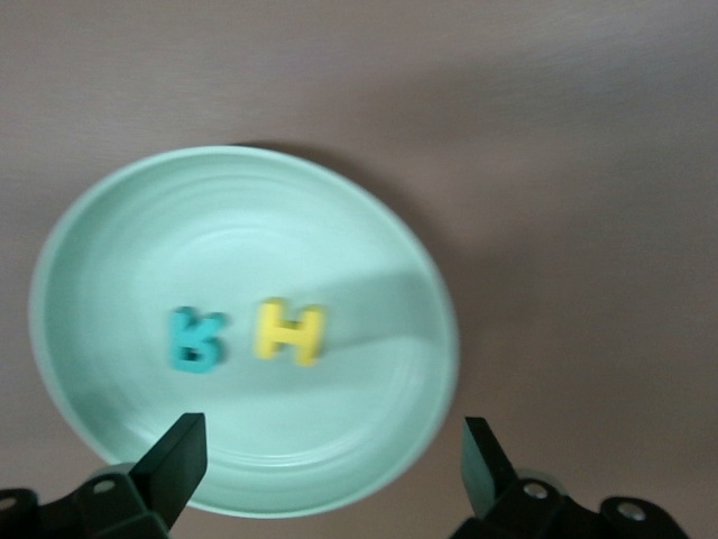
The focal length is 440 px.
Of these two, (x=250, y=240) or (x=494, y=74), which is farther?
(x=250, y=240)

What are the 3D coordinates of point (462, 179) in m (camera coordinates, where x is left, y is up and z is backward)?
(-0.047, 0.045, -0.203)

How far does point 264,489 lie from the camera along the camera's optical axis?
248 millimetres

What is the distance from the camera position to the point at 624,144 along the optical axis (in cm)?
19.7

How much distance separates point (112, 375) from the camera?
23.2 cm

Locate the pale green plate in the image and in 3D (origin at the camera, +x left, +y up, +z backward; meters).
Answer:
(100,236), at (0.123, 0.018, -0.203)

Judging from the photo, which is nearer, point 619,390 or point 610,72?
point 610,72

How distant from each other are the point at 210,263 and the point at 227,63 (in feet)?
0.302

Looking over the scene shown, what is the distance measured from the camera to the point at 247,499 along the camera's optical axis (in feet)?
0.809

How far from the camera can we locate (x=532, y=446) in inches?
10.01

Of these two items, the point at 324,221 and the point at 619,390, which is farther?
the point at 619,390

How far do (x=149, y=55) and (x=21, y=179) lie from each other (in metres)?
0.088

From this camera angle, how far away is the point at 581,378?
9.40 inches

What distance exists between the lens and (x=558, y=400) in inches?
9.59

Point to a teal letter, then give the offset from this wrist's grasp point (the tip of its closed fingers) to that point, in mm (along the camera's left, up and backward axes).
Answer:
(196, 339), offset (75, 29, -58)

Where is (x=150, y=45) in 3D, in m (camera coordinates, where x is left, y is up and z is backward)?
(0.091, 0.099, -0.186)

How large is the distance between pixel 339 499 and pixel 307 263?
13.1 centimetres

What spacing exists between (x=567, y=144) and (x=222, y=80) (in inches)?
6.20

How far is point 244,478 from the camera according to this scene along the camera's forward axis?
250 mm
